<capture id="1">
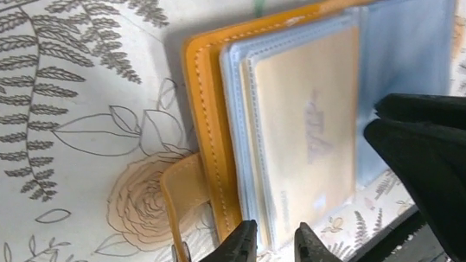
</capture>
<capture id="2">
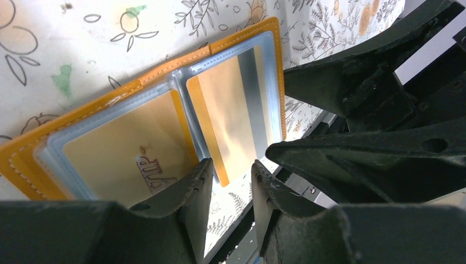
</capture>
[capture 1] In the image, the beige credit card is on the right.
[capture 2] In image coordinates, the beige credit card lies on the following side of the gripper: left.
